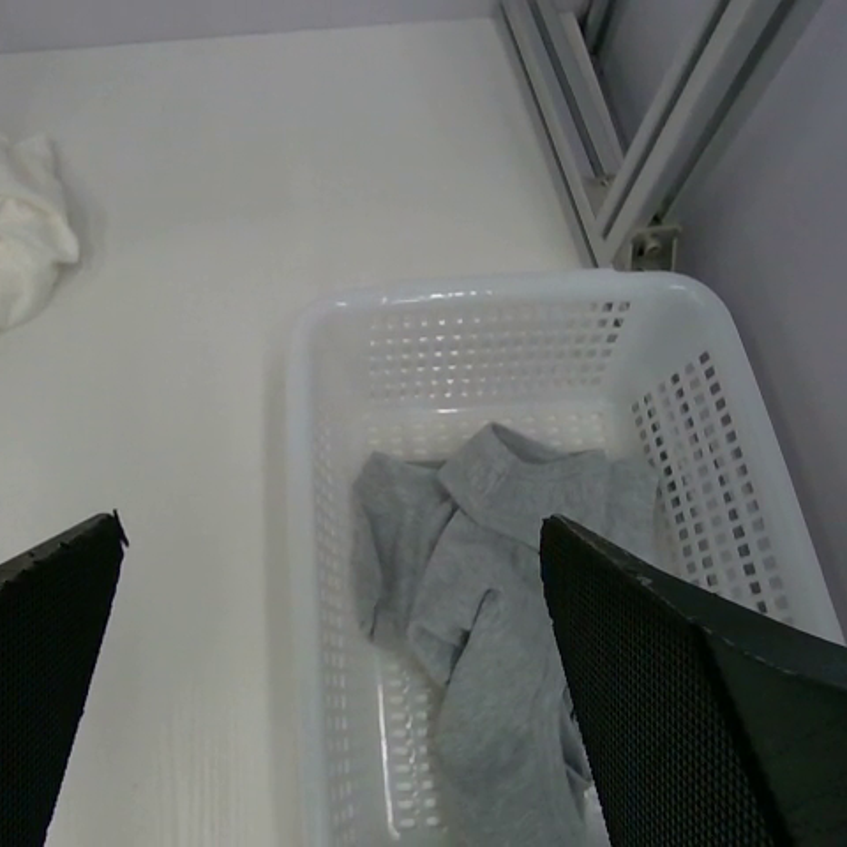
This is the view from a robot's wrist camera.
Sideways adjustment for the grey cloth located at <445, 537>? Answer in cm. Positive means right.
6.3
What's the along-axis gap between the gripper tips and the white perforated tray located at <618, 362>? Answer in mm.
255
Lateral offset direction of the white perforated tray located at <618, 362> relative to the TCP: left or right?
right
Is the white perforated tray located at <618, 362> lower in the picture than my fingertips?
no
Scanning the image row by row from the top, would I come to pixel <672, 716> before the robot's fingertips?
no
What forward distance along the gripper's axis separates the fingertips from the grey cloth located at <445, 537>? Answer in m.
0.127
